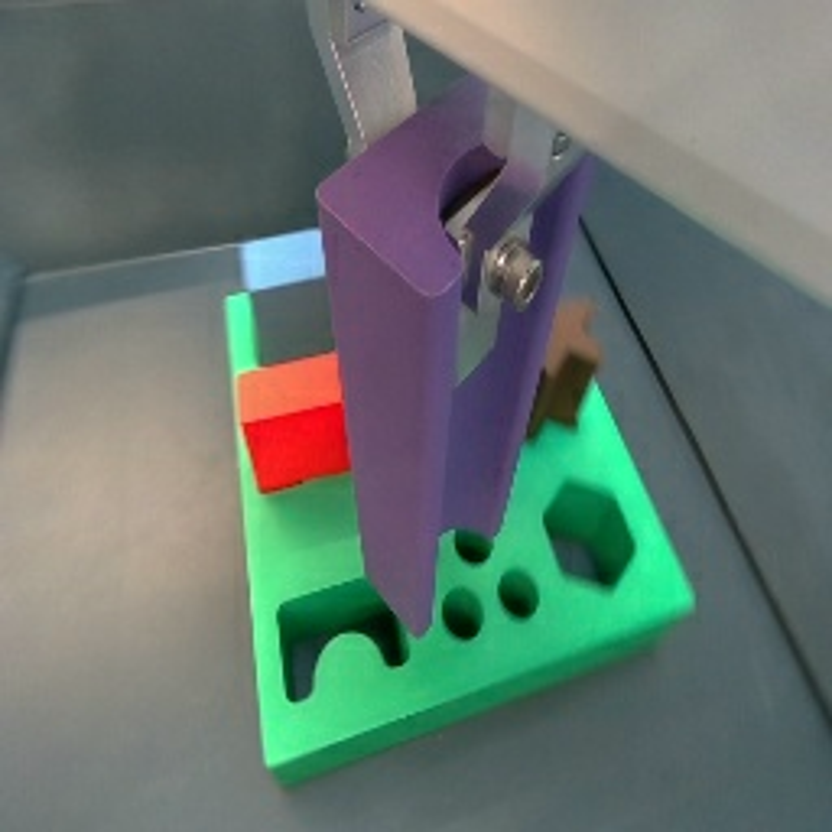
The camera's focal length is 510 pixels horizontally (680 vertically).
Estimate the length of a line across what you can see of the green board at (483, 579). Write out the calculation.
Physical span ≈ 23.2 cm
Edges: (252, 609), (674, 555)
Span in the image = sqrt((674 - 252)^2 + (609 - 555)^2) = 425 px
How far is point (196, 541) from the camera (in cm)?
32.5
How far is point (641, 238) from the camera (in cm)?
43.2
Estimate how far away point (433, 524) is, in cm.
16.9
